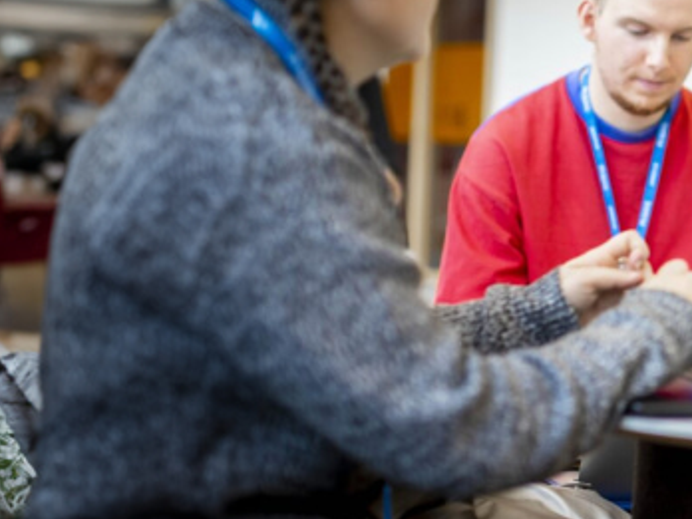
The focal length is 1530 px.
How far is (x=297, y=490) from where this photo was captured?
1263 mm

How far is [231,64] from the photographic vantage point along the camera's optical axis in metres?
1.22

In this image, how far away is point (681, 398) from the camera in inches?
58.0

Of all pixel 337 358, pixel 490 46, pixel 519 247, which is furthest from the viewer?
pixel 490 46

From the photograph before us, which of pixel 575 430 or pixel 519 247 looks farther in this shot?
pixel 519 247

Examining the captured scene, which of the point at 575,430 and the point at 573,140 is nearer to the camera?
the point at 575,430

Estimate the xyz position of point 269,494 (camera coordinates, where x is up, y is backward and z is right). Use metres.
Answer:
(-0.19, -1.26, -0.06)

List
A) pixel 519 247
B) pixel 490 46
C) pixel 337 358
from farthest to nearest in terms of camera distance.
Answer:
pixel 490 46 → pixel 519 247 → pixel 337 358

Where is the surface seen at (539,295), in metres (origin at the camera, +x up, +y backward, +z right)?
(-0.04, -1.70, 0.22)

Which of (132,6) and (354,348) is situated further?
(132,6)

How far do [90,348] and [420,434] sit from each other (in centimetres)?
27

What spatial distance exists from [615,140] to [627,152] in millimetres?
29

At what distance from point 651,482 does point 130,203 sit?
87cm

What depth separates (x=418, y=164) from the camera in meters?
10.1

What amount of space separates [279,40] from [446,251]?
50.4 inches

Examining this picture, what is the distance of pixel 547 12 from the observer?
908 centimetres

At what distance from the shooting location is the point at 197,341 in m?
1.20

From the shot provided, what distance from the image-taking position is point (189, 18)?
50.4 inches

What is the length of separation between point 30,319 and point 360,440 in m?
6.92

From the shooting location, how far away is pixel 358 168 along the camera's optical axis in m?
1.24

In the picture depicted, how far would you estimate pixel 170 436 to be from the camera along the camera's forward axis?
4.00 feet

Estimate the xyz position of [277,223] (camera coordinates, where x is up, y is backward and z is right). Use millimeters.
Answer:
(27, -1157, -51)

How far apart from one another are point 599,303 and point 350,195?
567 millimetres
